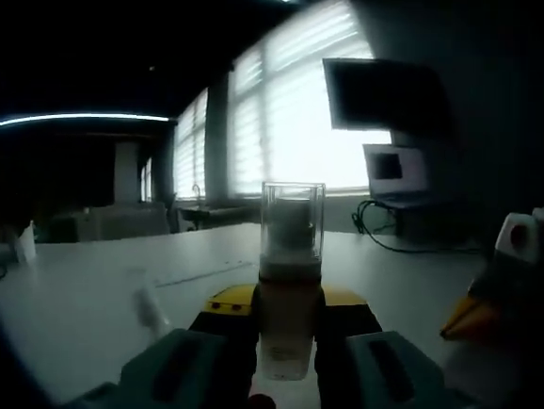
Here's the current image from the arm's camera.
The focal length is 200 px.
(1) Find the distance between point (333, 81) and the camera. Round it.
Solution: Its depth is about 29 inches.
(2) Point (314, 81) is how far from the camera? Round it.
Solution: Close to 54 inches.
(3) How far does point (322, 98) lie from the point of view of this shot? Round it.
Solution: Approximately 53 inches.
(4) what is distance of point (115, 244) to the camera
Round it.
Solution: Somewhere near 26 inches.
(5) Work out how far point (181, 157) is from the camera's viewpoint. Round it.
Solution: Point (181, 157) sits about 143 inches away.
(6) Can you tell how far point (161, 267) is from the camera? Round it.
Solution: Its depth is about 18 inches.
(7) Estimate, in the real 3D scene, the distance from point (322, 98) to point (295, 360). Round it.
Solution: Looks like 63 inches.
